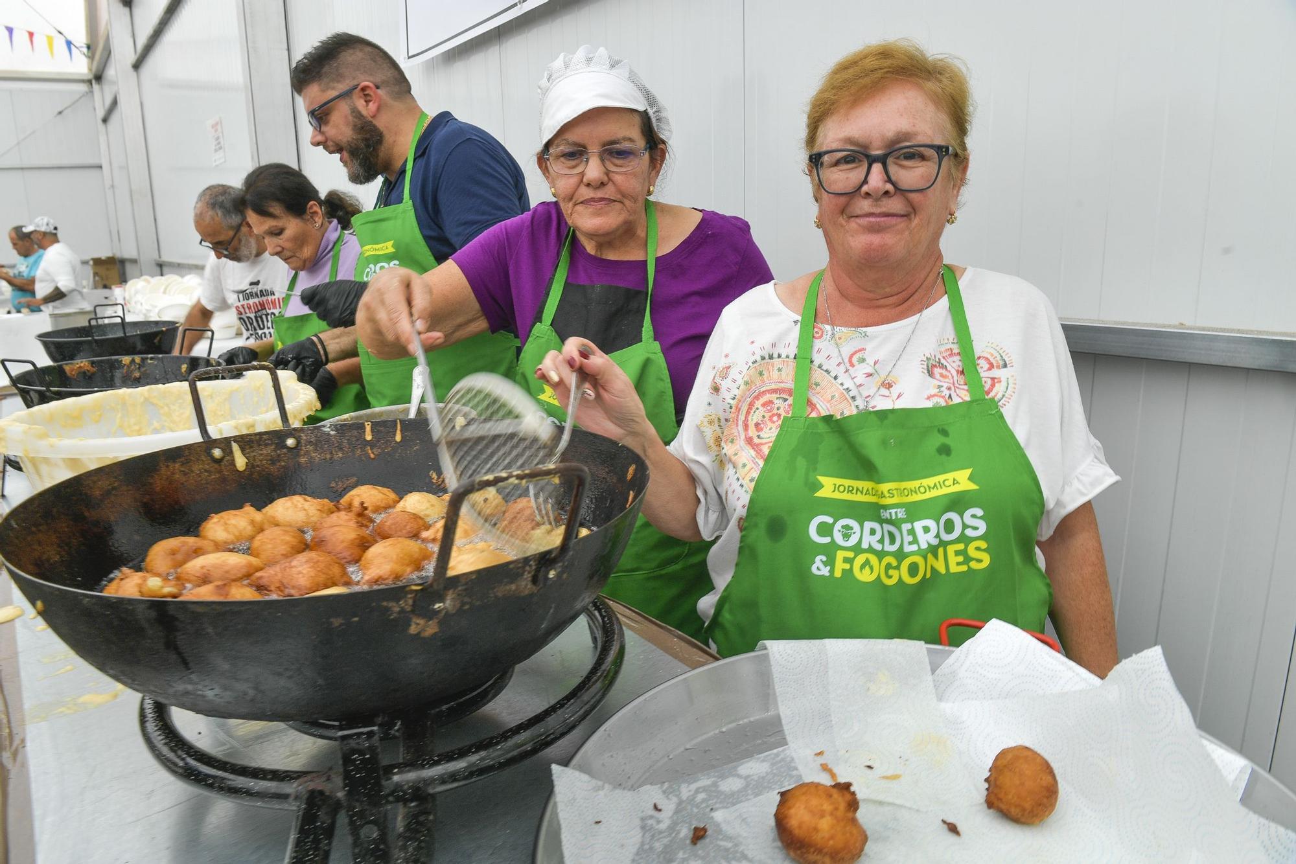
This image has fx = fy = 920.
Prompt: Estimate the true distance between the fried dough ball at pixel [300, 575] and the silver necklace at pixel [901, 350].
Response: 65.0 centimetres

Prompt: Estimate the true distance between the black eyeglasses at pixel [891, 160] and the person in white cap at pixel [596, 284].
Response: 44.8 centimetres

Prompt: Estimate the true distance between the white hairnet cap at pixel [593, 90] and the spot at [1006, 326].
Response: 57.6 centimetres

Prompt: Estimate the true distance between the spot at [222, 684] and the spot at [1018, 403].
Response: 77.7 centimetres

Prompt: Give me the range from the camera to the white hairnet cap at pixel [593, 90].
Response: 115.5 centimetres

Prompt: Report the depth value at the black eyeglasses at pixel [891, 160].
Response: 95.7 centimetres

